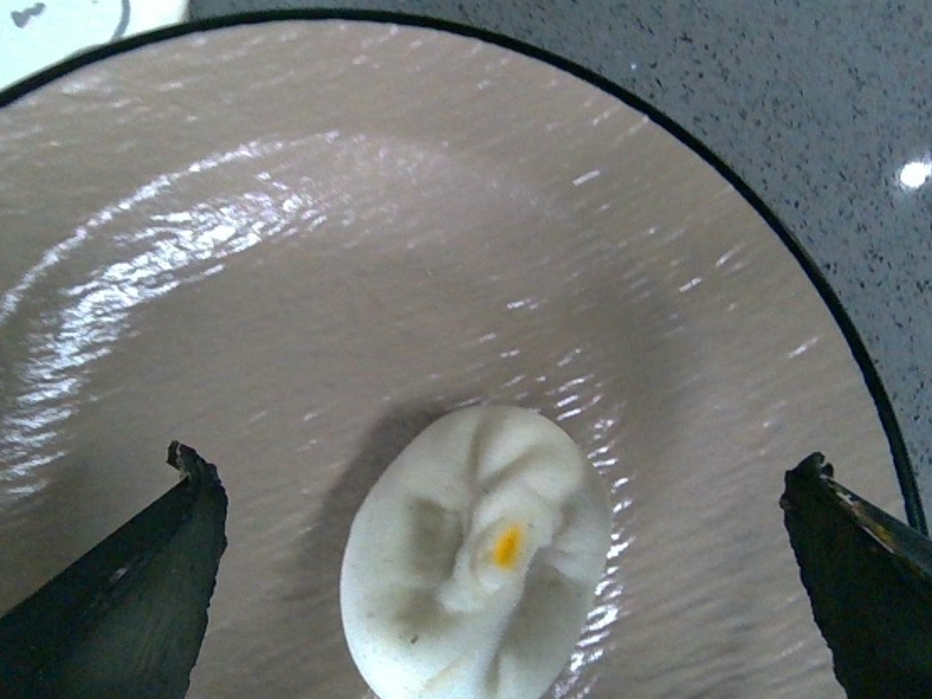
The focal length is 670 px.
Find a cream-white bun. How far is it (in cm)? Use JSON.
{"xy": [479, 540], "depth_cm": 12.0}
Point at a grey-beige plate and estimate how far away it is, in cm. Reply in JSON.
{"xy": [266, 242], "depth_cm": 15.3}
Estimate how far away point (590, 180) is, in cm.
15.7
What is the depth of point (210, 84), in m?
0.145
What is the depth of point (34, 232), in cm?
13.4
